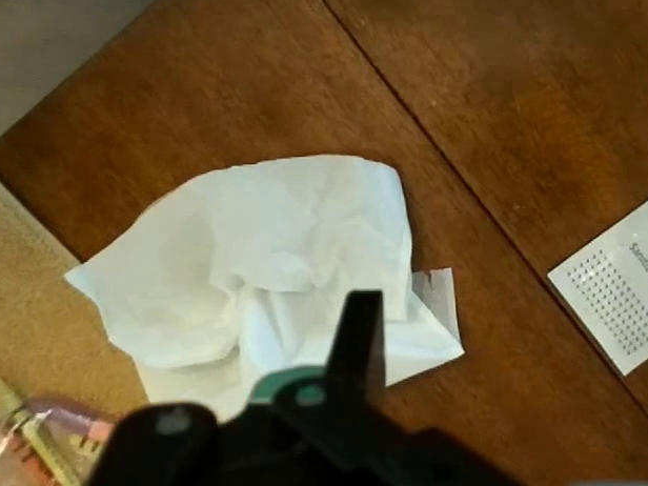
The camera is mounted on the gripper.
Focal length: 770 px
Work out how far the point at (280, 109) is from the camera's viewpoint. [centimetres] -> around 37.8 centimetres
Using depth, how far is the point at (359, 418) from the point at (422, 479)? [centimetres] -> around 2.3 centimetres
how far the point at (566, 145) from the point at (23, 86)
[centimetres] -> around 110.0 centimetres
